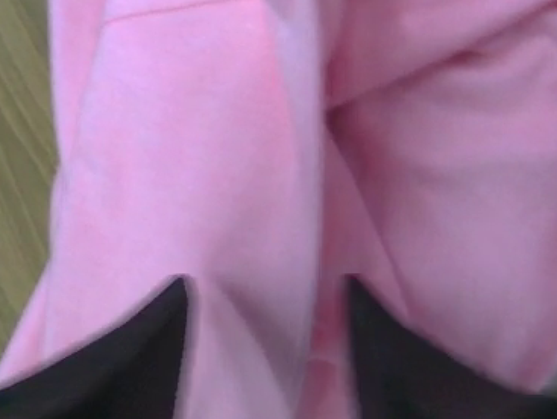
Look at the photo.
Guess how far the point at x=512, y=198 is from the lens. The photo places the point at x=512, y=198 at a depth of 150 mm.
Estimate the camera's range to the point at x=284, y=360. The range from the camera to the point at x=284, y=360 is 166 mm.
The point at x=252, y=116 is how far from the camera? The point at x=252, y=116 has a depth from the camera of 153 mm.
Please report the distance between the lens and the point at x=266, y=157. The z-distance from the camera to the point at x=266, y=157 is 152 mm.
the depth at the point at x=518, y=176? In this image, the depth of the point at x=518, y=176 is roughly 149 mm.
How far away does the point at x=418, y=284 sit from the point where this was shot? From the lens, the point at x=418, y=284 is about 166 mm away.
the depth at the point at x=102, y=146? Seen from the camera, the point at x=102, y=146 lies at a depth of 173 mm.
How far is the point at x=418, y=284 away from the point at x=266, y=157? The distance separating the point at x=418, y=284 and the point at x=266, y=157 is roughly 56 mm.
